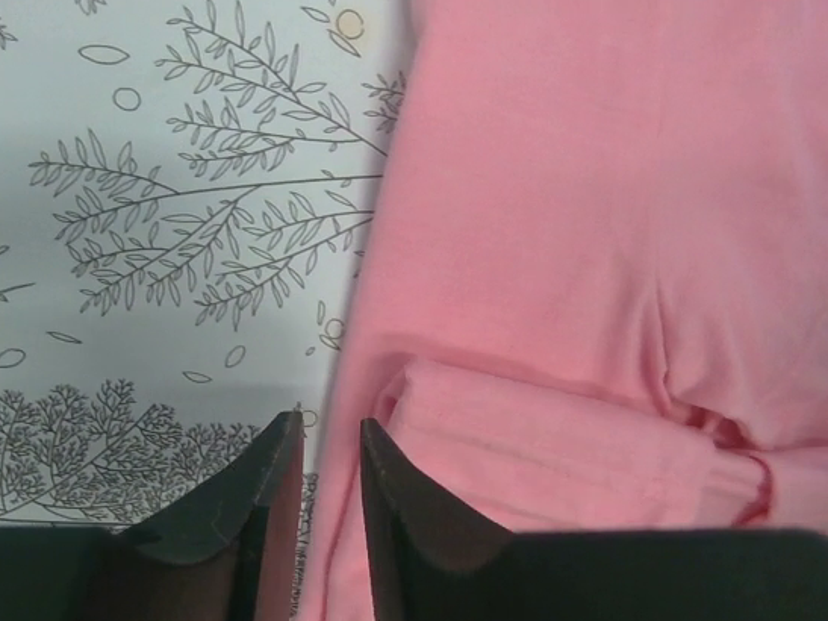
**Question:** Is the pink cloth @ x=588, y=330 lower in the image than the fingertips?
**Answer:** No.

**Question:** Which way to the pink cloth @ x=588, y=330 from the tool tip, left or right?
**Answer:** To grasp the pink cloth @ x=588, y=330, the jaws have to slide right.

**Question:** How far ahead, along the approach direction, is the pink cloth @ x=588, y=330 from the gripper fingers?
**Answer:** Along where the gripper points, the separation between its tips and the pink cloth @ x=588, y=330 is 44 mm.

